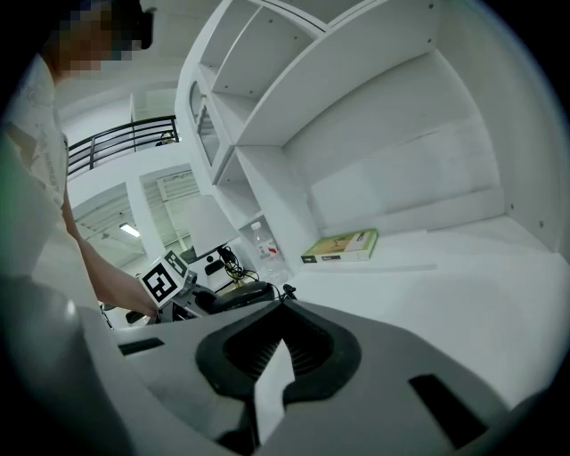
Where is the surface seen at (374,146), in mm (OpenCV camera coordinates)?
(277, -263, 335)

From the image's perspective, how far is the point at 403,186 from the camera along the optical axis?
0.320 m

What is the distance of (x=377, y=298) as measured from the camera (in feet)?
0.684

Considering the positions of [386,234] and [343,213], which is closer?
[386,234]

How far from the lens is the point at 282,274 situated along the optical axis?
444mm

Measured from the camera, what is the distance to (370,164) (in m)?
0.367

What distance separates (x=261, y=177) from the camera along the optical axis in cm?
44.5

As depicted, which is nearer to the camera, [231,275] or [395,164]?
[395,164]

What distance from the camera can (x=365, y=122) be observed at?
318 millimetres

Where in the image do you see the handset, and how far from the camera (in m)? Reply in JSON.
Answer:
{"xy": [238, 293], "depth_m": 0.242}

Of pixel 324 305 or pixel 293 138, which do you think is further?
pixel 293 138

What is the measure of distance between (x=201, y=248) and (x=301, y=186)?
0.454m

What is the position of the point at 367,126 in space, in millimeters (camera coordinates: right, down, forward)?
(256, -326, 321)

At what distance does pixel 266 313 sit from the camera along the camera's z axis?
0.258 feet

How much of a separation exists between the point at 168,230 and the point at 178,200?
2.906ft

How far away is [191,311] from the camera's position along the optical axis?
186 millimetres

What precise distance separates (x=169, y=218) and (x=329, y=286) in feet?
13.059

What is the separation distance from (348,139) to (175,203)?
11.875ft
